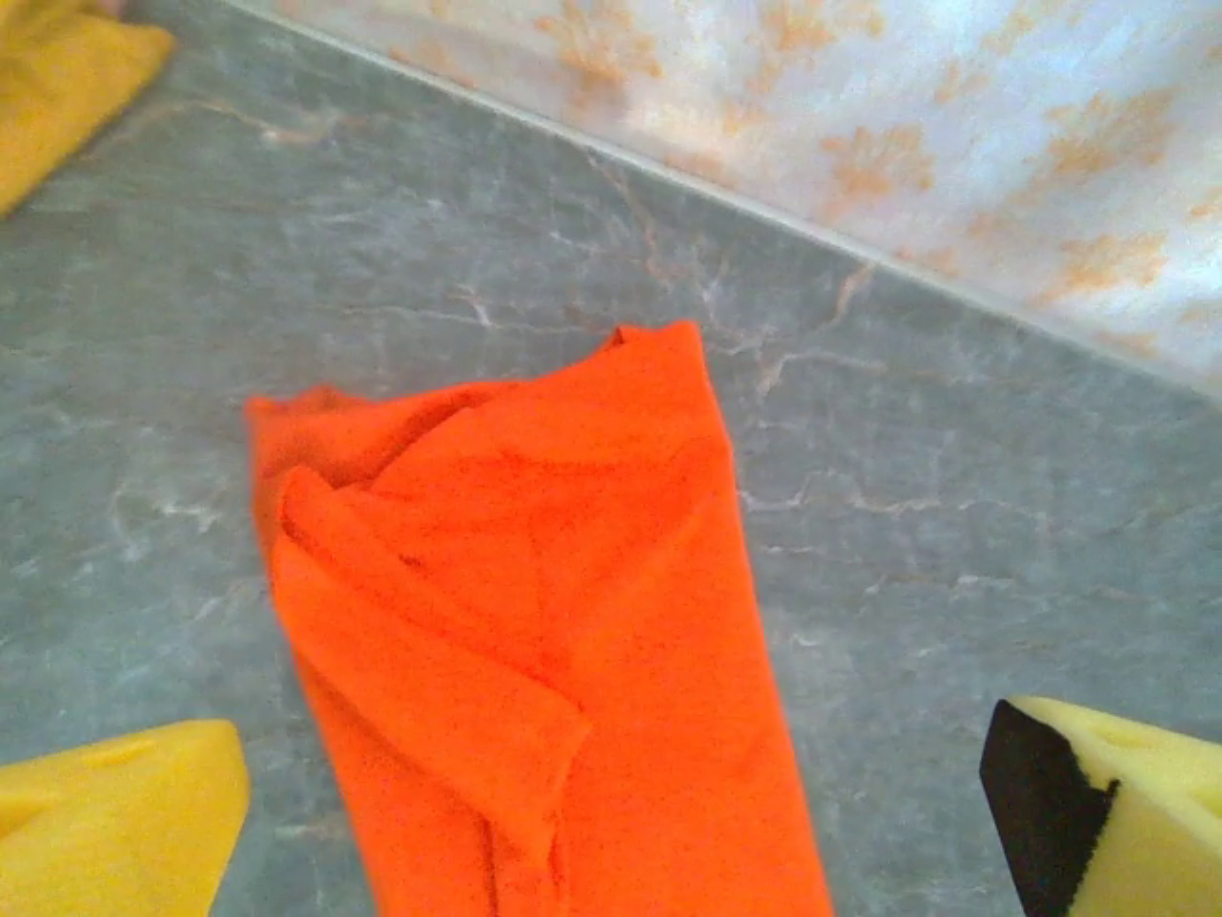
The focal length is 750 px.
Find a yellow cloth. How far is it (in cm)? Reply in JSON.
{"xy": [73, 65], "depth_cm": 27.6}
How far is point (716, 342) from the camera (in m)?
0.355
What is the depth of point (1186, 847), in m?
0.062
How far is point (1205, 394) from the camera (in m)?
0.441
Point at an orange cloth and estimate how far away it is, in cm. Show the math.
Pixel: (506, 562)
Opposite edges: (312, 706), (754, 610)
Size in pixels = sqrt((754 - 312)^2 + (706 - 610)^2) = 452 px
Real size: about 17.3 cm
Distance = focal length * real size / size in pixels = 750 * 17.3 / 452 = 28.7 cm
